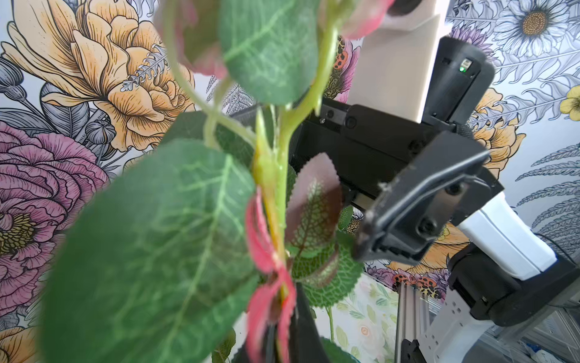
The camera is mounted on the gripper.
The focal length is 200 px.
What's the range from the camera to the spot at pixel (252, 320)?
about 7.0 cm

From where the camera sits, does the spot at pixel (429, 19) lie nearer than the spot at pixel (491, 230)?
yes

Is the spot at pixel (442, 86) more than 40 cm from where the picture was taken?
no

